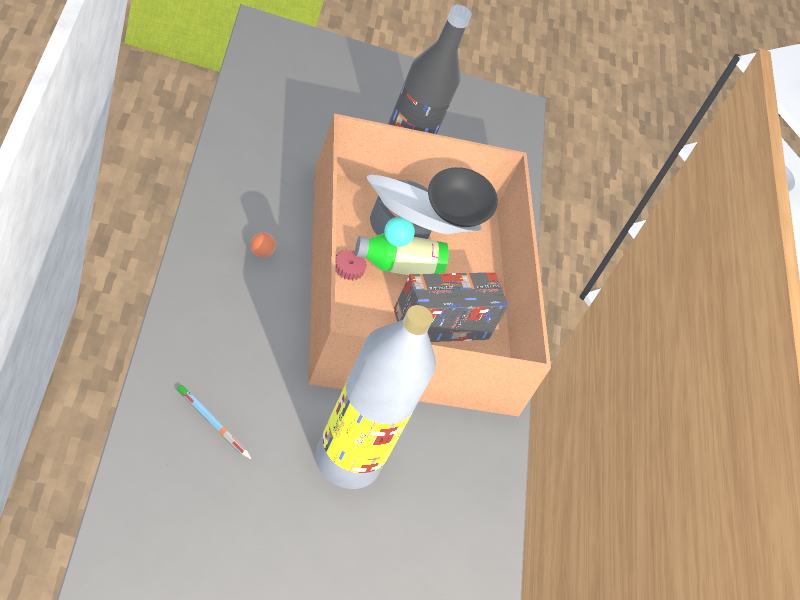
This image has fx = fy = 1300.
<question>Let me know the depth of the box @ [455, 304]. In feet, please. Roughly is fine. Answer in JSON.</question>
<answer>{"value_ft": 6}</answer>
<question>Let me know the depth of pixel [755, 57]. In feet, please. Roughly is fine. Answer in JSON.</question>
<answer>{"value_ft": 7}</answer>
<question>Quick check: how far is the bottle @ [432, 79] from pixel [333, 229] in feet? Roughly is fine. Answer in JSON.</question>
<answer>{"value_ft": 1}</answer>
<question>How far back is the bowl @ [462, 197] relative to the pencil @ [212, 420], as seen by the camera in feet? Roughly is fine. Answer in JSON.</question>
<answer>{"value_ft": 1}</answer>
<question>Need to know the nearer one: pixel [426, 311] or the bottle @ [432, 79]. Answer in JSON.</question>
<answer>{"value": "pixel [426, 311]"}</answer>
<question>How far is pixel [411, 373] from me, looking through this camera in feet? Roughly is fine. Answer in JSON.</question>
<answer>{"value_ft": 5}</answer>
